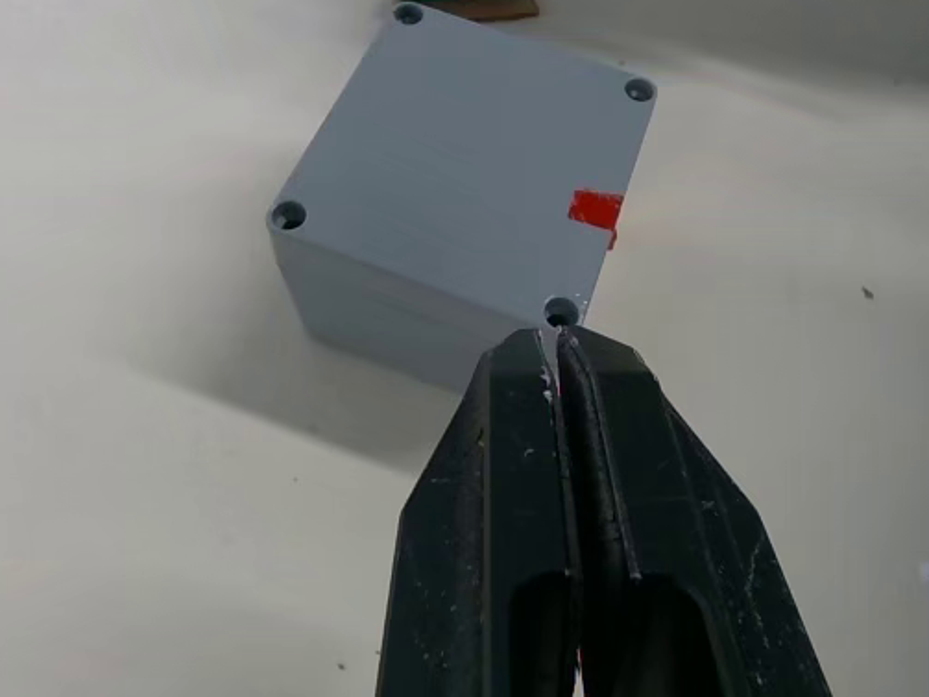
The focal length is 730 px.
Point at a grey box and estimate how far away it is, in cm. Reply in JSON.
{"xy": [429, 239], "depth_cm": 15.2}
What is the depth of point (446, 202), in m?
0.156
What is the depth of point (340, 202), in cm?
15.4
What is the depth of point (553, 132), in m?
0.169
